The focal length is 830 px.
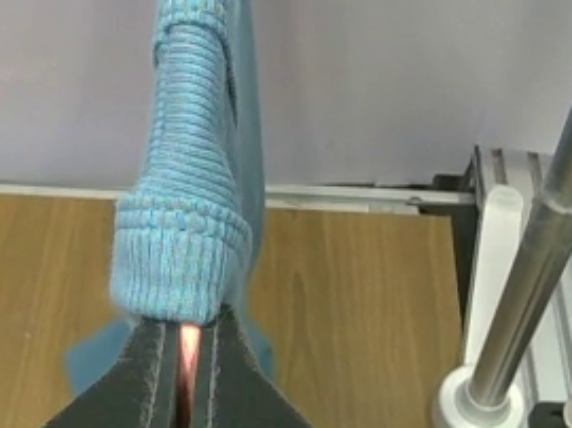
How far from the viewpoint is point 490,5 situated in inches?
22.77

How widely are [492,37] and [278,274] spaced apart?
23.4cm

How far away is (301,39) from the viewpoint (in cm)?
60.4

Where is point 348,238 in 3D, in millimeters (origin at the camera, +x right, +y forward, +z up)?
(48, 662, -19)

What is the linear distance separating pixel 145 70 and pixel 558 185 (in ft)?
1.180

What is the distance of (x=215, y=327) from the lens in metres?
0.126

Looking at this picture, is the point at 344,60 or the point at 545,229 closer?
the point at 545,229

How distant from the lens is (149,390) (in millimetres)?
99

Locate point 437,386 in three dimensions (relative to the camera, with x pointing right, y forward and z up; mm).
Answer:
(106, 594, -122)

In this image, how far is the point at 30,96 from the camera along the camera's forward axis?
650 millimetres

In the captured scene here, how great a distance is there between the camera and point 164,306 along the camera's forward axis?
0.126 meters

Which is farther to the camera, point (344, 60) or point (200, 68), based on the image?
point (344, 60)

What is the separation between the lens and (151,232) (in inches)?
4.95

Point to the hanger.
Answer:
[189, 350]

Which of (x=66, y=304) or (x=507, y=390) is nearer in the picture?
(x=507, y=390)

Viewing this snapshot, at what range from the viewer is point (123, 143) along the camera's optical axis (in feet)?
2.284

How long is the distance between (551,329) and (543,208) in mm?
270

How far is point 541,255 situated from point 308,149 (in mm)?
333
